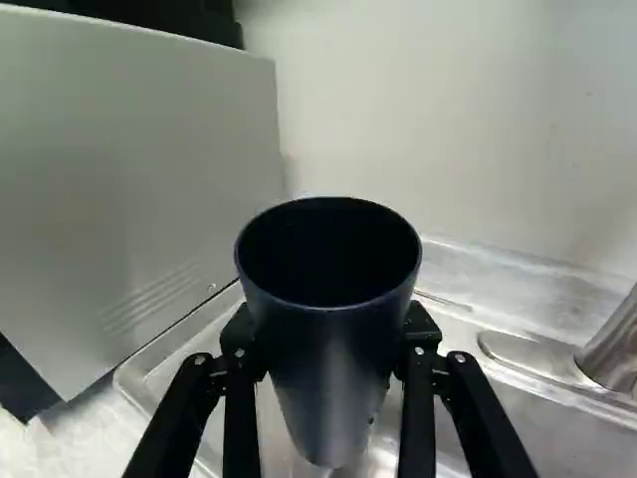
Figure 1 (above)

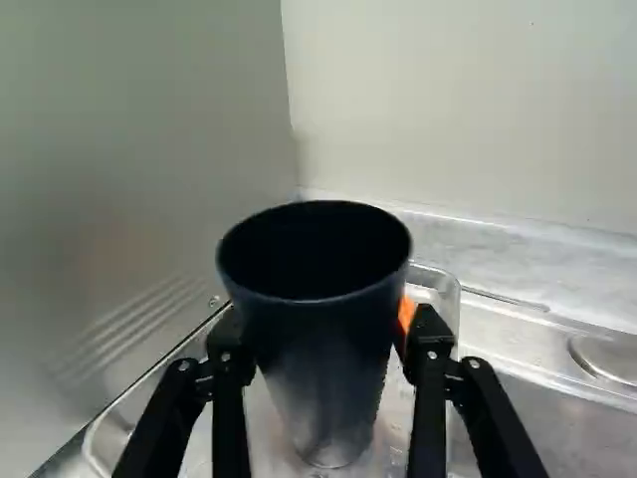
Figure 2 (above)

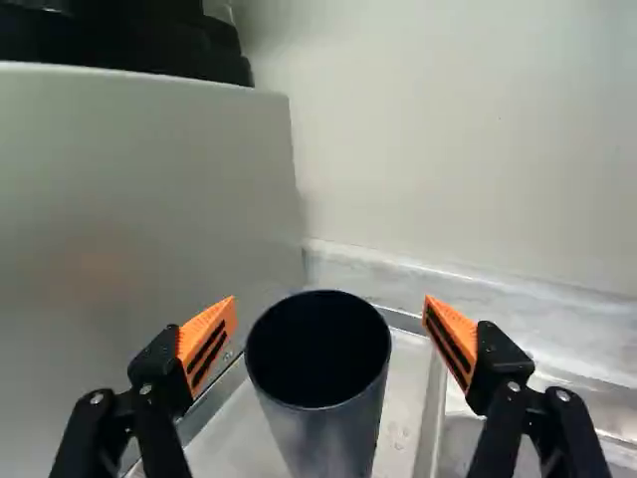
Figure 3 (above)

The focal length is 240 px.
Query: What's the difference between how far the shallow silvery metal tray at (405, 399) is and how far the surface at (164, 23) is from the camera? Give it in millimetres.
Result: approx. 86 mm
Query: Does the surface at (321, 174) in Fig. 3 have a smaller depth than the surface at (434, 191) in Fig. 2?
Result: no
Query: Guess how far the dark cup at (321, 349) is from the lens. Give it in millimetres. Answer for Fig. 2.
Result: approx. 83 mm
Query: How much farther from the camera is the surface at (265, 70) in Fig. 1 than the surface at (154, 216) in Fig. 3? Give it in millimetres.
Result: 129 mm
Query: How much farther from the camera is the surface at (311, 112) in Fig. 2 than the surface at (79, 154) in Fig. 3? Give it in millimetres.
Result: 212 mm
